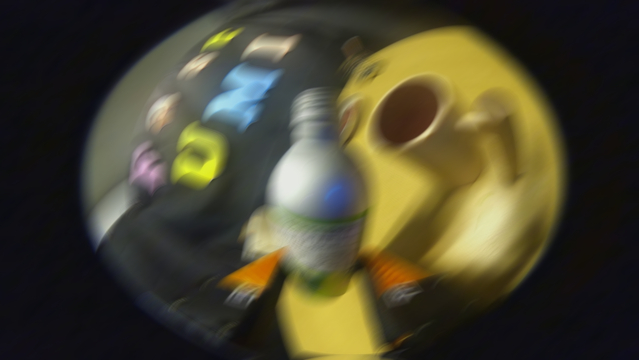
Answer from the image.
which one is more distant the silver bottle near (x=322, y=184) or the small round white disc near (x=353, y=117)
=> the small round white disc
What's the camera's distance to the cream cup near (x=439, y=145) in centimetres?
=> approximately 9.3 cm
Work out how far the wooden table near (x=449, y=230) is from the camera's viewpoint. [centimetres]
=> approximately 14.0 cm
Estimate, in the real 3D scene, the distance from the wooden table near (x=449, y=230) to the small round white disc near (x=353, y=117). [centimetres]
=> approximately 37.8 cm
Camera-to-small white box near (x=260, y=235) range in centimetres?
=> approximately 44.9 cm
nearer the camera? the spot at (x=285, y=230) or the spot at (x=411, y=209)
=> the spot at (x=285, y=230)
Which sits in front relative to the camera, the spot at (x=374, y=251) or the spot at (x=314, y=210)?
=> the spot at (x=314, y=210)
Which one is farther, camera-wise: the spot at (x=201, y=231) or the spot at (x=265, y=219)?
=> the spot at (x=201, y=231)
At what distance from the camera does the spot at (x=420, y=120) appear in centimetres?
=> approximately 14.9 cm
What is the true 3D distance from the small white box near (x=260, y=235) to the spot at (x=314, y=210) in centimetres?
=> approximately 44.6 cm
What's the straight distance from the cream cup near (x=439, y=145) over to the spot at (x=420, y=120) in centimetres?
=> approximately 8.1 cm
